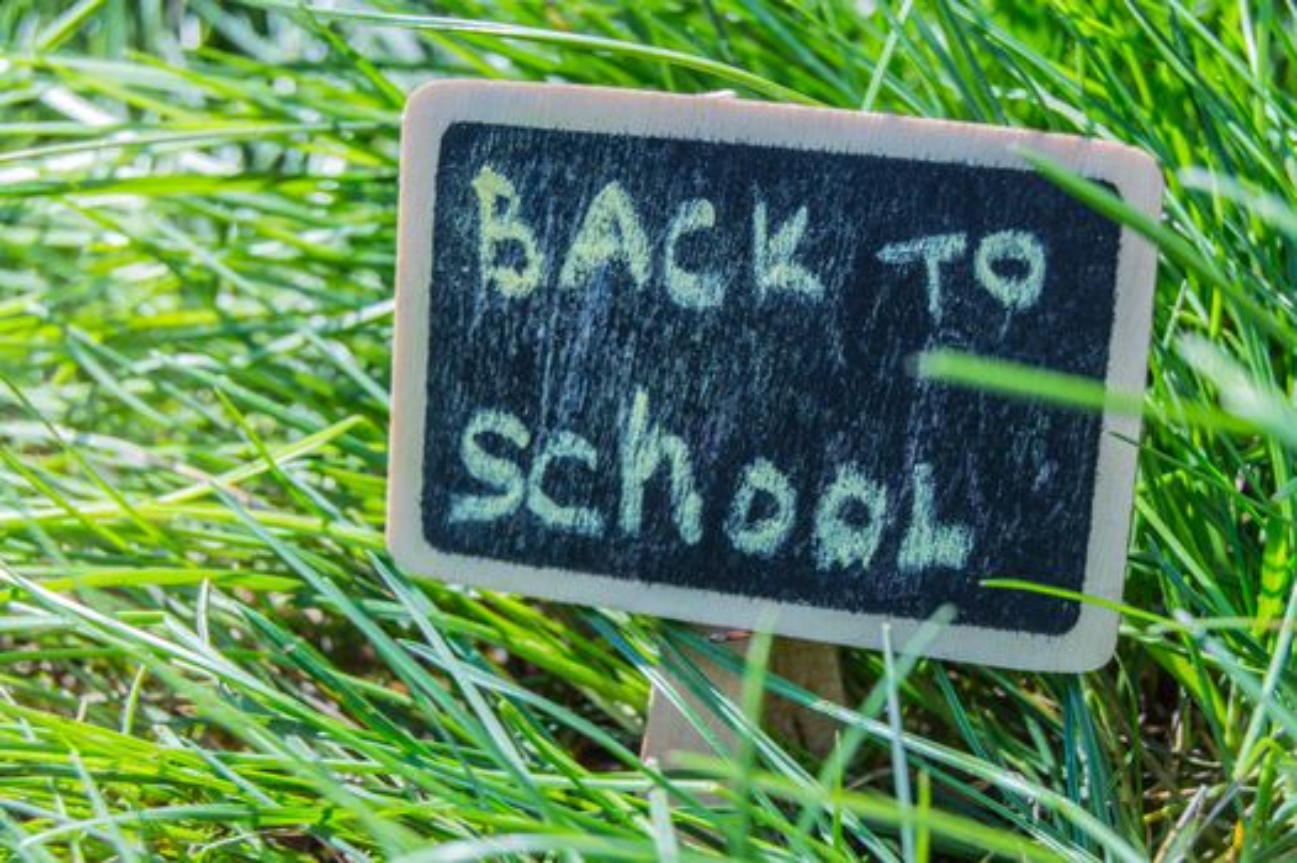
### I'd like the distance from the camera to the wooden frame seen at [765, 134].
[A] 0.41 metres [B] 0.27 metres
[B] 0.27 metres

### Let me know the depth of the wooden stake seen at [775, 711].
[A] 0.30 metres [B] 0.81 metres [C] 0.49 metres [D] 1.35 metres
[A] 0.30 metres

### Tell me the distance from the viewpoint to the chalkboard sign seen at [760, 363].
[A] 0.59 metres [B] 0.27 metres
[B] 0.27 metres

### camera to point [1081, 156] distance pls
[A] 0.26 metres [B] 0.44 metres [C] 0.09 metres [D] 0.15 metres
[A] 0.26 metres

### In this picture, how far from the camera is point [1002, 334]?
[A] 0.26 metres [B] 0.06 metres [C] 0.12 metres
[A] 0.26 metres

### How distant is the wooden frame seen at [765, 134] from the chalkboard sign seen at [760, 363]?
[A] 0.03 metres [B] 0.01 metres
[A] 0.03 metres

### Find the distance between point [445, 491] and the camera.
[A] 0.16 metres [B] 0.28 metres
[B] 0.28 metres

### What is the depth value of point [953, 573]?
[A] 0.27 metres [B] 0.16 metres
[A] 0.27 metres

